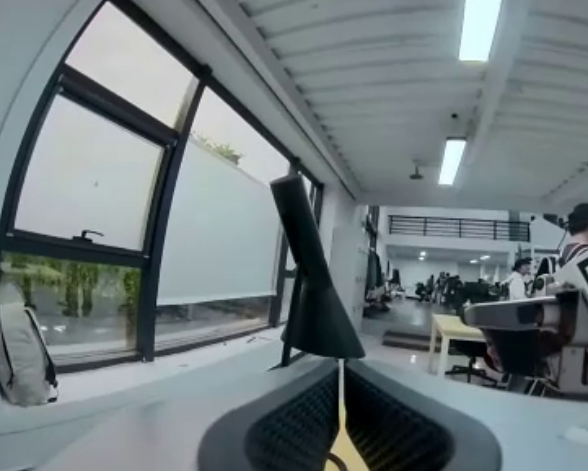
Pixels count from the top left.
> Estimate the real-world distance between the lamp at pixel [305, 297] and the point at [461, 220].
4.90 m
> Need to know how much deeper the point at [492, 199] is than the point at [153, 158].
1.93 m
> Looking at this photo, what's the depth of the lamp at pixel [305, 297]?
0.32 m
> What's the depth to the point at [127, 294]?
1.45 m
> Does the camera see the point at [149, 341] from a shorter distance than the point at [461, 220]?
yes
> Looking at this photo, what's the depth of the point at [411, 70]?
1.75 m
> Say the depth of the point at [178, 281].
1.81 m
